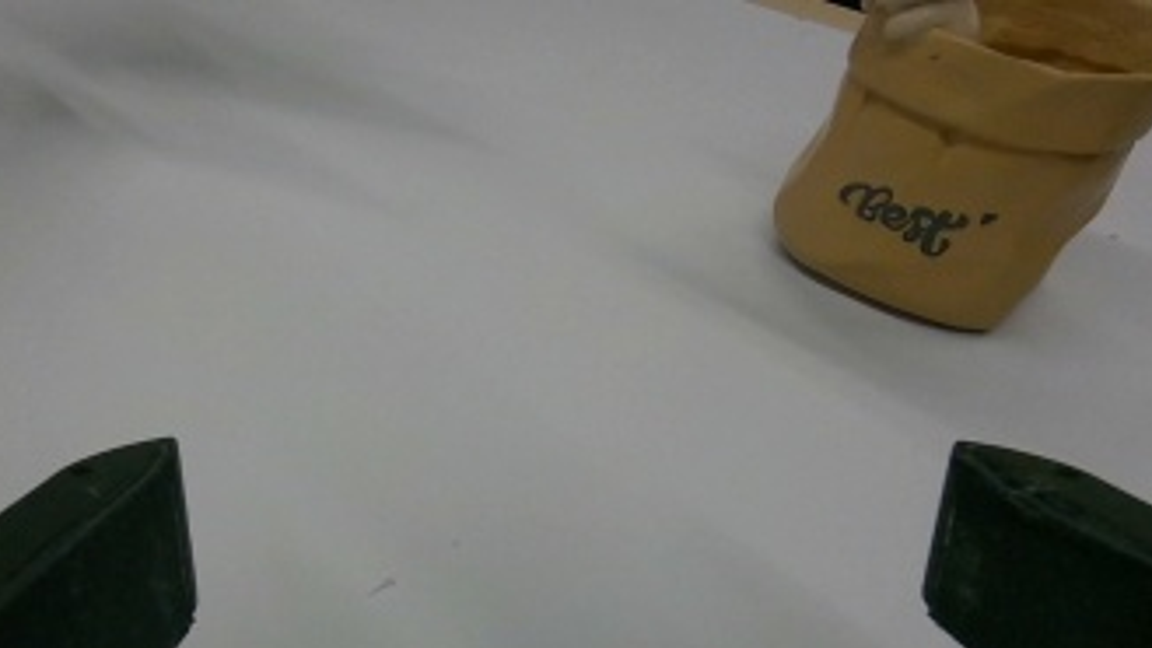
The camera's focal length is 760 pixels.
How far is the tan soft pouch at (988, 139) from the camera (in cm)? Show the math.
Real size ~ 7.4 cm
Edge pixels: (846, 72), (1109, 196)
Size in the image = sqrt((1109 - 846)**2 + (196 - 72)**2) = 291 px
Distance from the camera = focal length * real size / size in the image = 760 * 7.4 / 291 = 19.3 cm
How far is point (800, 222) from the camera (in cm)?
23.6
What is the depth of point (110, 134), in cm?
30.3
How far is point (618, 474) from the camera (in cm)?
18.6
